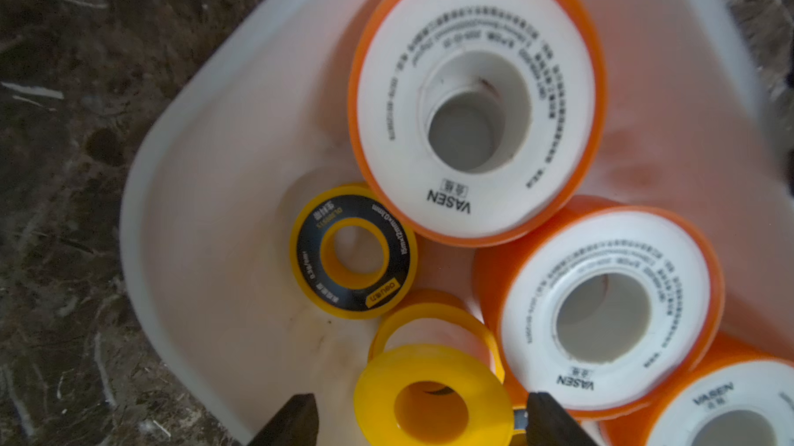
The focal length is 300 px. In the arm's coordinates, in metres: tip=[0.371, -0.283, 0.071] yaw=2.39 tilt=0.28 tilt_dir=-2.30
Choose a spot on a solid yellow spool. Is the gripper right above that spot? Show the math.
Solid yellow spool: pixel (441, 436)
Going straight down, the gripper lands at: (419, 387)
Error right in the image ~ 0.008 m
Error up in the image ~ -0.024 m
Image right, in the arm's axes = (cos(yaw), sin(yaw)) = (cos(2.39), sin(2.39)) = (-0.731, 0.683)
Image up, in the arm's axes = (-sin(yaw), cos(yaw)) = (-0.683, -0.731)
Move = error right * image right + error up * image up = 0.008 * (-0.731, 0.683) + (-0.024) * (-0.683, -0.731) = (0.011, 0.023) m
Goal = tip + move = (0.371, -0.283) + (0.011, 0.023) = (0.382, -0.260) m
Length of the move = sqrt(0.011**2 + 0.023**2) = 0.025 m
Lined up (within 0.02 m)? 0.025 >= 0.02, so no
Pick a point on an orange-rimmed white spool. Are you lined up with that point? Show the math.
Orange-rimmed white spool: pixel (477, 79)
Going straight down, the gripper lands at: (419, 387)
Error right in the image ~ 0.018 m
Error up in the image ~ 0.095 m
Image right, in the arm's axes = (cos(yaw), sin(yaw)) = (cos(2.39), sin(2.39)) = (-0.731, 0.683)
Image up, in the arm's axes = (-sin(yaw), cos(yaw)) = (-0.683, -0.731)
Move = error right * image right + error up * image up = 0.018 * (-0.731, 0.683) + 0.095 * (-0.683, -0.731) = (-0.078, -0.057) m
Goal = tip + move = (0.371, -0.283) + (-0.078, -0.057) = (0.293, -0.340) m
Length of the move = sqrt((-0.078)**2 + (-0.057)**2) = 0.097 m
Lined up (within 0.02 m)? 0.097 >= 0.02, so no
